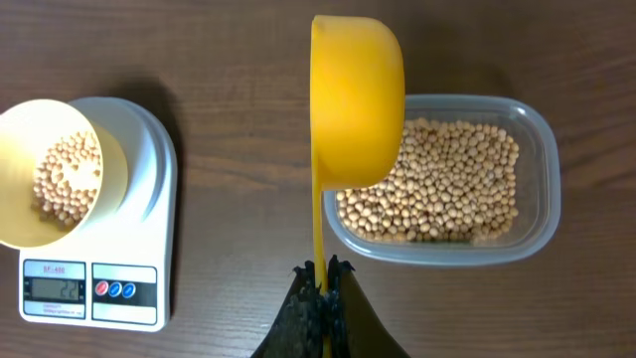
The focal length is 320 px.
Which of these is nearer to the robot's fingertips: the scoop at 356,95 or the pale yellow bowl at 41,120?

the scoop

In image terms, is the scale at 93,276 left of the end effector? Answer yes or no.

yes

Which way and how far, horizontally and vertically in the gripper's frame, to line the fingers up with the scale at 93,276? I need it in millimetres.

211mm to the left; 141mm down

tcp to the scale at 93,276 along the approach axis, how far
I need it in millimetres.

approximately 164mm

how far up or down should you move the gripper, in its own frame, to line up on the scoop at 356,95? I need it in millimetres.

52mm up

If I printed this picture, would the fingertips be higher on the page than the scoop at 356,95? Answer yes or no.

no

